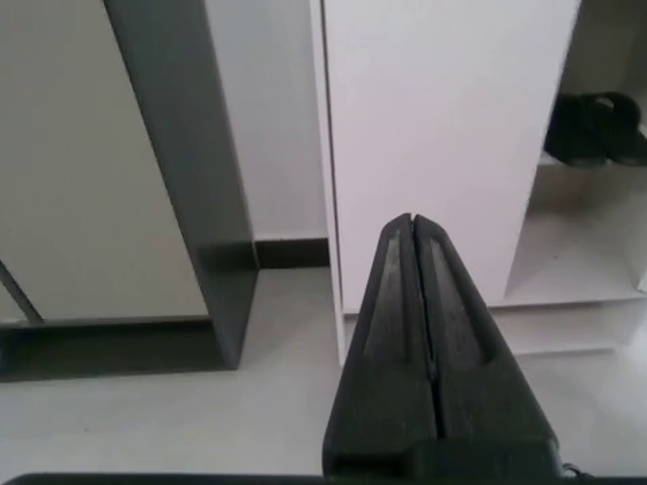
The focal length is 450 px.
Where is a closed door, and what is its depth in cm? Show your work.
Location: (446, 135)
Edge pixels: (332, 156), (539, 156)
Apparent size = 539 - 332 = 207 px
Actual size ≈ 22.3 cm
Depth = focal length * actual size / apparent size = 450 * 22.3 / 207 = 48.5 cm
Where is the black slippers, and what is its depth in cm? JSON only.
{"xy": [603, 129], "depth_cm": 57.8}
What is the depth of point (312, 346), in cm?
73.0
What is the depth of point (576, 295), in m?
0.65
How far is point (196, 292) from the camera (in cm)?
57.1
